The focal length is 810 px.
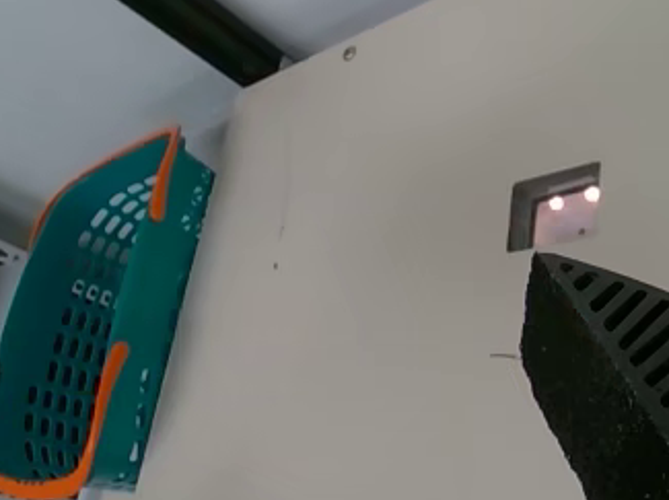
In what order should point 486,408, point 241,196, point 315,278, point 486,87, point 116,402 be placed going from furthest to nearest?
point 241,196
point 116,402
point 315,278
point 486,87
point 486,408

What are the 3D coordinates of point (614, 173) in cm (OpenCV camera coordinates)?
(16.5, -4.5, 48.6)

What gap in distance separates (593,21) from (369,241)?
217 millimetres

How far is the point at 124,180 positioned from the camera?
93.3cm

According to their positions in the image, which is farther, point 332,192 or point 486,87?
point 332,192

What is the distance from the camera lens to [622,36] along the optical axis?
524 mm

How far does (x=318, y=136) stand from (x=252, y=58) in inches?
6.12

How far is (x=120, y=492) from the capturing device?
0.77 meters

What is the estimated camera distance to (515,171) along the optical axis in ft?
1.78

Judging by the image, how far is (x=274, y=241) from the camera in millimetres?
702

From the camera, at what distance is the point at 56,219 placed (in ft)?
3.12

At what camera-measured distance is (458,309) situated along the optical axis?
0.53 metres

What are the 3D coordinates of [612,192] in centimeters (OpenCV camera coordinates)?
(16.3, -3.3, 48.2)

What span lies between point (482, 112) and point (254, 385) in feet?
0.90

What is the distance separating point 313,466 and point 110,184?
505 millimetres

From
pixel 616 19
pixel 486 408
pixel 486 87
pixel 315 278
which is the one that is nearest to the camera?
pixel 486 408

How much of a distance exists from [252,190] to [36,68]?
396mm

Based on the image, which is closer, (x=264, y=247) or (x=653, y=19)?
(x=653, y=19)

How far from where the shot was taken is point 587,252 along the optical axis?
480 mm

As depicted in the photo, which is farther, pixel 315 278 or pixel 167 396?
pixel 167 396

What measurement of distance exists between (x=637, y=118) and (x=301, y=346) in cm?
28.9

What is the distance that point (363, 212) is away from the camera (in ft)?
2.08

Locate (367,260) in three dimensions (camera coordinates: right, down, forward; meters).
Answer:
(0.024, 0.008, 0.612)
